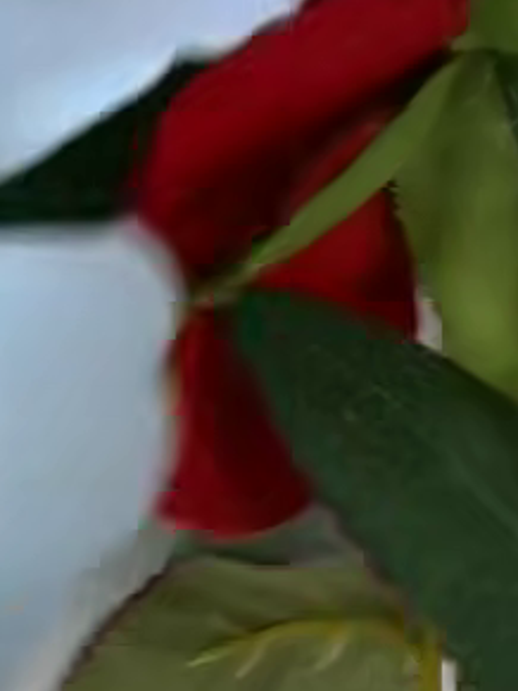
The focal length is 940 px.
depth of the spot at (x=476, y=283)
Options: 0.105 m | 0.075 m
0.105 m
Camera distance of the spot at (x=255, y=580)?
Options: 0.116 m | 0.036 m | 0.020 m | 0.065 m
0.116 m
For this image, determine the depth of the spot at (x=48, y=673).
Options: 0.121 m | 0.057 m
0.121 m
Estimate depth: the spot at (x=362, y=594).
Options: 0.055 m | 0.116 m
0.116 m
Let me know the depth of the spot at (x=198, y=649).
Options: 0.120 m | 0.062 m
0.120 m
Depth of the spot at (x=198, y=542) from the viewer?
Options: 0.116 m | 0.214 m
0.116 m
